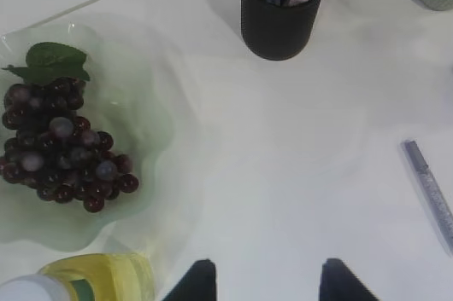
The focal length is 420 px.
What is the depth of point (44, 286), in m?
0.230
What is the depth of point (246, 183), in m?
0.451
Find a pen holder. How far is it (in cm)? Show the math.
Location: (275, 31)
Opposite edges: (241, 23), (313, 23)
Apparent size = 313 - 241 = 72 px
Physical size ~ 7.7 cm
Distance = focal length * physical size / apparent size = 420 * 7.7 / 72 = 44.9 cm
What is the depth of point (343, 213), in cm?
44.9
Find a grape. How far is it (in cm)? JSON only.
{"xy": [32, 161], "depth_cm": 36.4}
